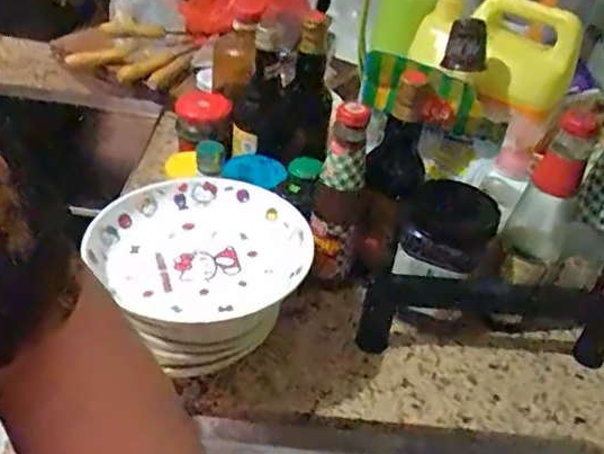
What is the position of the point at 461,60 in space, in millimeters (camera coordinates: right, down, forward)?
(186, -194, 730)

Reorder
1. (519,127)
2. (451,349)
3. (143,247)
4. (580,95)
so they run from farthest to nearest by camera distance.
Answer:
(580,95)
(519,127)
(451,349)
(143,247)

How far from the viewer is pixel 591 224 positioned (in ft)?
2.108

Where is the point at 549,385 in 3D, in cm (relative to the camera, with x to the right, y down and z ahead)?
(25.2, 16.1, 63.7)

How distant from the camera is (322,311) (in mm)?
689

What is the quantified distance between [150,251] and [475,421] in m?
0.345

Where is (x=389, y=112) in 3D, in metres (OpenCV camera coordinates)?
(0.094, -0.123, 0.673)

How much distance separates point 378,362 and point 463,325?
98 mm

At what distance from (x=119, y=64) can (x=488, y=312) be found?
0.675 meters

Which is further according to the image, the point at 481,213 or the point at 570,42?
the point at 570,42

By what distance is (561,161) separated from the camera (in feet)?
2.563

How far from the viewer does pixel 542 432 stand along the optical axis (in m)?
0.602

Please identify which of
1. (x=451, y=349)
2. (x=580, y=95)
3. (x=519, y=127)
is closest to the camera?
(x=451, y=349)

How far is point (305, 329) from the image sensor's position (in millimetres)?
662

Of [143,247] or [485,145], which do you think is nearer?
[143,247]

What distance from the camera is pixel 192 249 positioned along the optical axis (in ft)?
1.974

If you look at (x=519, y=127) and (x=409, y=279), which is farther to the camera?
(x=519, y=127)

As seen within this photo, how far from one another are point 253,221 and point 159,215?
9.3 centimetres

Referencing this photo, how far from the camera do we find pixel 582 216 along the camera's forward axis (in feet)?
2.106

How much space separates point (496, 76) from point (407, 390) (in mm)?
375

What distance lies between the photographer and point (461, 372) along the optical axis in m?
0.641

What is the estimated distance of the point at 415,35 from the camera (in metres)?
0.864

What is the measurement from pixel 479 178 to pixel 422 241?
11.8 centimetres
